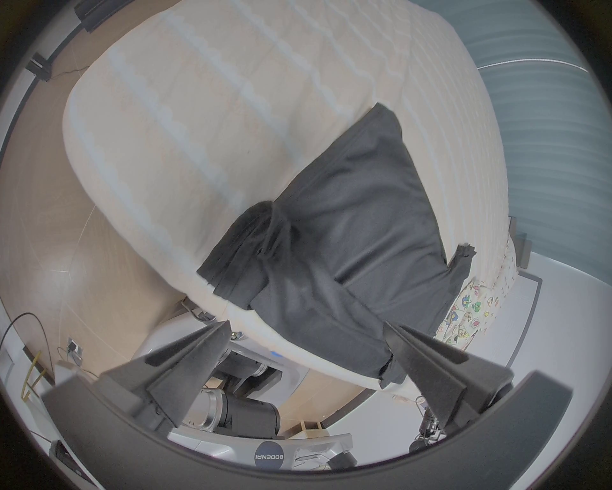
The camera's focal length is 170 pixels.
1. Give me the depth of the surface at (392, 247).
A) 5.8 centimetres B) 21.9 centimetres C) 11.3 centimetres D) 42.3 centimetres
B
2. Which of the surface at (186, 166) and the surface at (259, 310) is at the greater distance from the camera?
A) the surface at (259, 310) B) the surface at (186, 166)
A
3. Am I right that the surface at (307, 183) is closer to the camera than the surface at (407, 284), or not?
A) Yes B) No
A
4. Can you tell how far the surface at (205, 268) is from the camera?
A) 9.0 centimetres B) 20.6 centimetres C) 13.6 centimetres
C
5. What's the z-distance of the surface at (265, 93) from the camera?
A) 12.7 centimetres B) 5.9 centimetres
A
